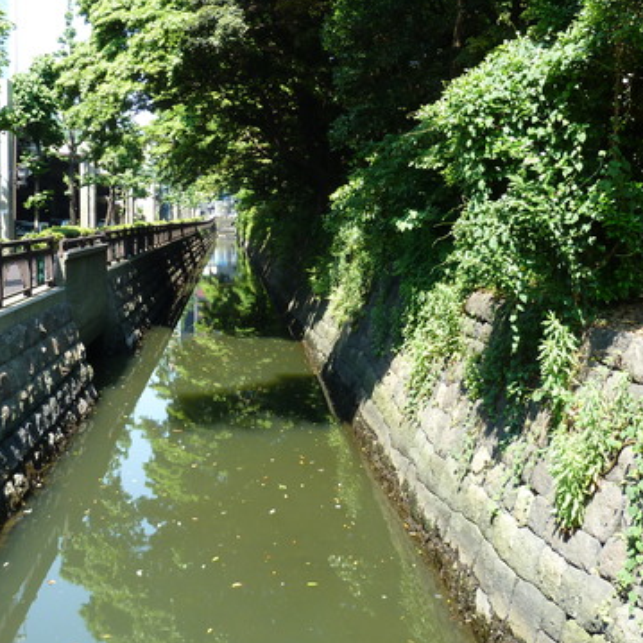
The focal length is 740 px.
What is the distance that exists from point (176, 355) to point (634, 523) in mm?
13997

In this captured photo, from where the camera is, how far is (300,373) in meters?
15.3

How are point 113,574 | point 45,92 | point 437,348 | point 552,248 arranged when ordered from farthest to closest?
point 45,92
point 437,348
point 113,574
point 552,248

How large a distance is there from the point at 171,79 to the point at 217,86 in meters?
1.25

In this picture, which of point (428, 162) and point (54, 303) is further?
point (54, 303)

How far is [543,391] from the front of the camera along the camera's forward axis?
19.3 feet

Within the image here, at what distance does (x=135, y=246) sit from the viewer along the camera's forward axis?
20664mm

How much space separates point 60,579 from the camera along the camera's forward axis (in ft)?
23.3

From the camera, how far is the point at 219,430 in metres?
11.4

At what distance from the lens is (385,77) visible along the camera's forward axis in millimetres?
11120

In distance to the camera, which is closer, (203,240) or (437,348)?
(437,348)

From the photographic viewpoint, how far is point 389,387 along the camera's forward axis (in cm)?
1013

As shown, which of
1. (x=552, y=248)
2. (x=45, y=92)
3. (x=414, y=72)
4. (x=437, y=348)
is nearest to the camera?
(x=552, y=248)

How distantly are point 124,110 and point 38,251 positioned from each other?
26.8ft

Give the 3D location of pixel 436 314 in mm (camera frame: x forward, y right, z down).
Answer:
(8767, 1305, -95)

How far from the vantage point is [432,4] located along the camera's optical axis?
10.8m

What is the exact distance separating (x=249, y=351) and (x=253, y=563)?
1049 centimetres

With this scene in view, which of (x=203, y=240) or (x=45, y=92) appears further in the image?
(x=203, y=240)

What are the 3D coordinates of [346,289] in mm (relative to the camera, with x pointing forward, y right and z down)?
(13720, 446, -599)

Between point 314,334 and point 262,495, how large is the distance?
27.8ft

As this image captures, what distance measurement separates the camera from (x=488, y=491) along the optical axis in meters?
6.49

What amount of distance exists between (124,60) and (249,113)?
12.5ft

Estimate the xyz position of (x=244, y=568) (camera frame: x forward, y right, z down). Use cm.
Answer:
(708, -73, 227)
